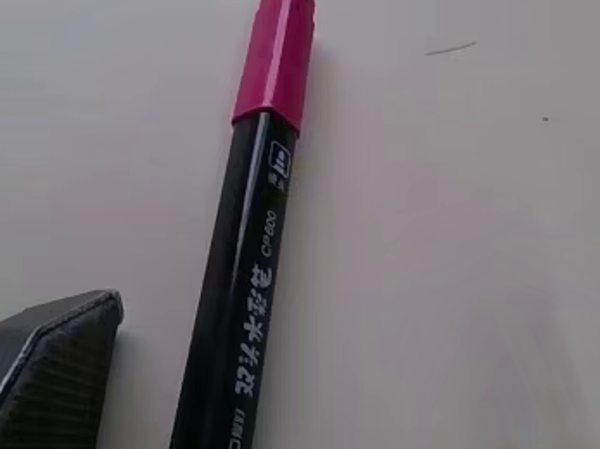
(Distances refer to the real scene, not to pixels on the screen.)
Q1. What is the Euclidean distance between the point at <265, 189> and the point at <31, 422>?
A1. Approx. 5.4 centimetres

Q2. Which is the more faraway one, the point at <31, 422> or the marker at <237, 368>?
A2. The marker at <237, 368>

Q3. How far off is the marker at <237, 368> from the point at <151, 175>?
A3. Approx. 3.8 centimetres

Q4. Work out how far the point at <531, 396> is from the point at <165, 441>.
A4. Approx. 6.2 centimetres

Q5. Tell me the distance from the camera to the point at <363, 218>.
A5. Approx. 12.5 centimetres

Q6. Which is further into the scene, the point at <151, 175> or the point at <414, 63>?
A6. The point at <414, 63>

